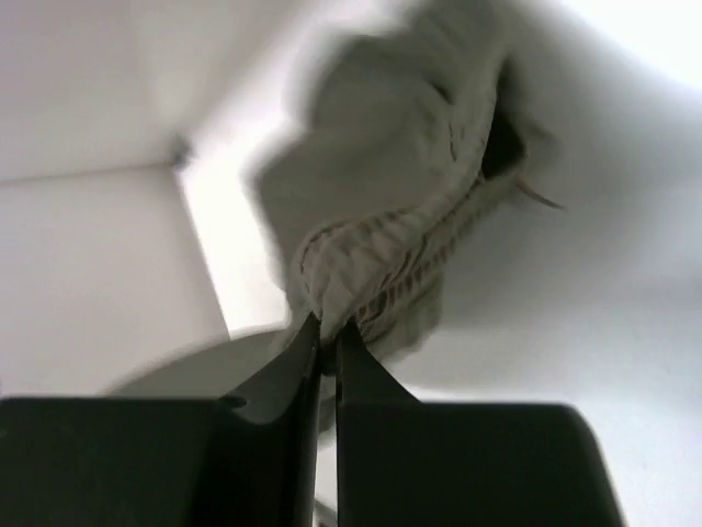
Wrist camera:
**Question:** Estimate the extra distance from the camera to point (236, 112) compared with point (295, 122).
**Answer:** 101 millimeters.

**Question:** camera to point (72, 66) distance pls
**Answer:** 454 millimeters.

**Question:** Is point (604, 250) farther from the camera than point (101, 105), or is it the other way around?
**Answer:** Point (101, 105).

